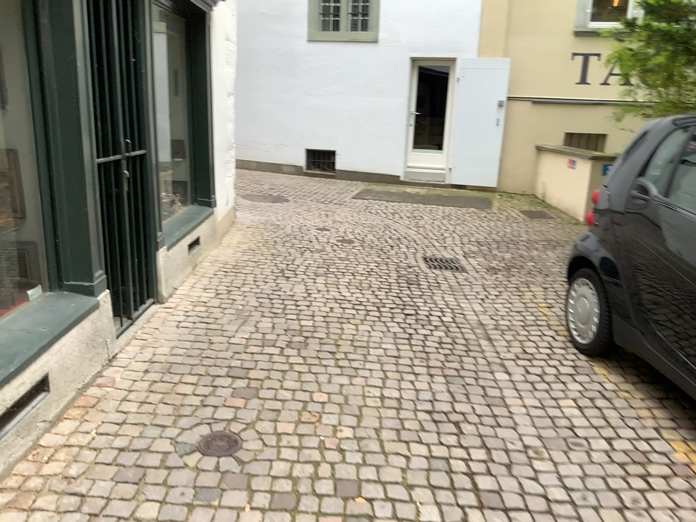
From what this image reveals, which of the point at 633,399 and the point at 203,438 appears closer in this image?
the point at 203,438

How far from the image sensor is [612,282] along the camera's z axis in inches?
139

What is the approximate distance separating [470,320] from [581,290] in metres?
0.94

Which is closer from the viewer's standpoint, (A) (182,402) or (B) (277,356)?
(A) (182,402)

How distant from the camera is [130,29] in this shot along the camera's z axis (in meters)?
3.23

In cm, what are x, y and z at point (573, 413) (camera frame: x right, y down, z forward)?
(123, 81, 309)

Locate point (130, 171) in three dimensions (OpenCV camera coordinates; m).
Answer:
(-1.29, -0.55, 3.53)

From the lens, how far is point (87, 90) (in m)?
2.84

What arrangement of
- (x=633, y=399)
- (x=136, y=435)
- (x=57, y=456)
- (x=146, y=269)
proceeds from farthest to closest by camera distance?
(x=146, y=269), (x=633, y=399), (x=136, y=435), (x=57, y=456)

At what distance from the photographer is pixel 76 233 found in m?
2.93

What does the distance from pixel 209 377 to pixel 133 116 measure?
1615mm

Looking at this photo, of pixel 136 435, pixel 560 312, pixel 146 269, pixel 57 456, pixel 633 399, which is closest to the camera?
pixel 57 456

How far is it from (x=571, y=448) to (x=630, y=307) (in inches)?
41.1

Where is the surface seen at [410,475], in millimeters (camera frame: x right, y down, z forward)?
(290, 911, 2465)

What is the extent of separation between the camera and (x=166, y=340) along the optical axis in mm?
3615

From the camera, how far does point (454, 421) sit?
2947 mm

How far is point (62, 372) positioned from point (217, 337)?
47.2 inches

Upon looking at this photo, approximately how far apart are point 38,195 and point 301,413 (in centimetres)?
166

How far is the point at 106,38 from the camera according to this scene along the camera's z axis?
306cm

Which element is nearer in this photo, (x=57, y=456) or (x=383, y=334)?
(x=57, y=456)

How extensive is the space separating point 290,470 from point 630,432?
1741 millimetres

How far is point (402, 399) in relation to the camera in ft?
10.3

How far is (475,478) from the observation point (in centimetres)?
248
